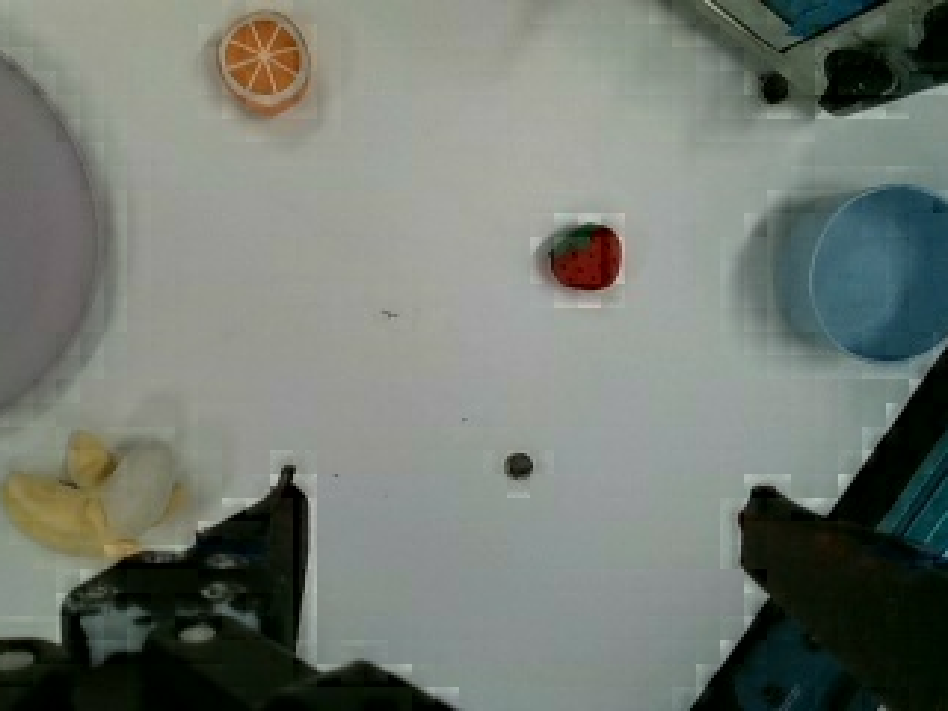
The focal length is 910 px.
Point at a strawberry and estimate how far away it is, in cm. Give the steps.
Location: (588, 256)
Edges: (549, 256), (620, 256)
Size in the image = 620 - 549 = 71 px
True size ~ 3.8 cm
Depth = focal length * true size / size in the image = 910 * 3.8 / 71 = 48.7 cm
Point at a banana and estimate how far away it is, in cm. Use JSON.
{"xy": [90, 496], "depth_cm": 49.5}
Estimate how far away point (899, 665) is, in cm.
12.4
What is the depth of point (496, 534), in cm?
53.3
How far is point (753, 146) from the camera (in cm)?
52.8
